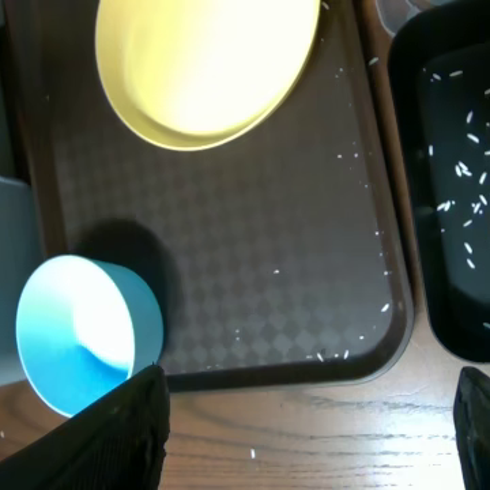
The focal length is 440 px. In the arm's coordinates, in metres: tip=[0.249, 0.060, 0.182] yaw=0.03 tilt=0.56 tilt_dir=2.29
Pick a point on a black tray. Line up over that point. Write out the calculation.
Black tray: pixel (444, 42)
Going straight down, the gripper lands at: (423, 300)
Gap right in the picture ≈ 0.013 m
Gap up in the picture ≈ 0.149 m
Picture right, in the arm's axes = (cos(yaw), sin(yaw)) = (cos(0.03), sin(0.03)) = (1.000, 0.030)
Picture up, in the arm's axes = (-sin(yaw), cos(yaw)) = (-0.030, 1.000)
Move = gap right * picture right + gap up * picture up = 0.013 * (1.000, 0.030) + 0.149 * (-0.030, 1.000) = (0.009, 0.149) m
Goal = tip + move = (0.249, 0.060) + (0.009, 0.149) = (0.258, 0.209) m
Length of the move = sqrt(0.009^2 + 0.149^2) = 0.149 m
Lined up before the move (within 0.02 m)? 0.149 >= 0.02, so no
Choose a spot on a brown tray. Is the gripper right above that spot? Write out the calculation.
Brown tray: pixel (251, 225)
Going straight down, the gripper lands at: (423, 300)
Gap right in the picture ≈ -0.119 m
Gap up in the picture ≈ 0.047 m
Picture right, in the arm's axes = (cos(yaw), sin(yaw)) = (cos(0.03), sin(0.03)) = (1.000, 0.030)
Picture up, in the arm's axes = (-sin(yaw), cos(yaw)) = (-0.030, 1.000)
Move = gap right * picture right + gap up * picture up = -0.119 * (1.000, 0.030) + 0.047 * (-0.030, 1.000) = (-0.120, 0.043) m
Goal = tip + move = (0.249, 0.060) + (-0.120, 0.043) = (0.129, 0.103) m
Length of the move = sqrt((-0.120)^2 + 0.043^2) = 0.127 m
Lined up (within 0.02 m)? 0.127 >= 0.02, so no
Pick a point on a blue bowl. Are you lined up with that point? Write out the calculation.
Blue bowl: pixel (90, 331)
Going straight down, the gripper lands at: (423, 300)
Gap right in the picture ≈ -0.270 m
Gap up in the picture ≈ -0.041 m
Picture right, in the arm's axes = (cos(yaw), sin(yaw)) = (cos(0.03), sin(0.03)) = (1.000, 0.030)
Picture up, in the arm's axes = (-sin(yaw), cos(yaw)) = (-0.030, 1.000)
Move = gap right * picture right + gap up * picture up = -0.270 * (1.000, 0.030) + (-0.041) * (-0.030, 1.000) = (-0.269, -0.049) m
Goal = tip + move = (0.249, 0.060) + (-0.269, -0.049) = (-0.020, 0.011) m
Length of the move = sqrt((-0.269)^2 + (-0.049)^2) = 0.273 m
Lined up (within 0.02 m)? 0.273 >= 0.02, so no
